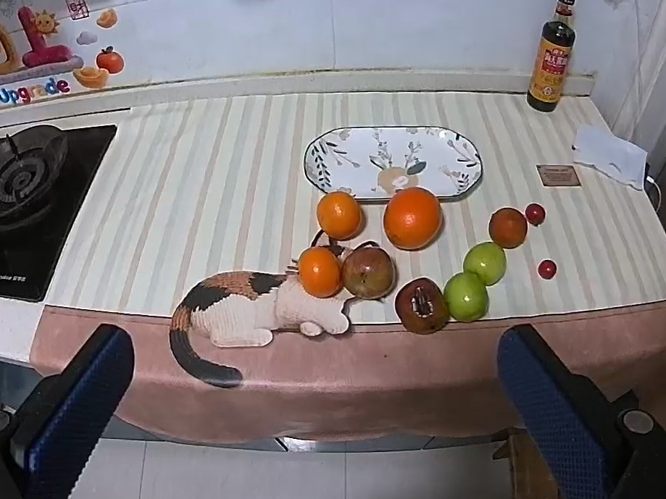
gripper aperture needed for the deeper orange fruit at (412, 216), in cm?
approximately 7.7 centimeters

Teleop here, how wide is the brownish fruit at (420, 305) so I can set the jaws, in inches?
approximately 2.2 inches

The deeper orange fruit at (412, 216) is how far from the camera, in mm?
approximately 565 millimeters

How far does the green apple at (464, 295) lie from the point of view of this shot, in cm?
approximately 49.6 centimeters

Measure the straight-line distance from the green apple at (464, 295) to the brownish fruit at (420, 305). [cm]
approximately 5.9 centimeters

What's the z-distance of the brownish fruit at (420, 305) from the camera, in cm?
approximately 48.5 centimeters

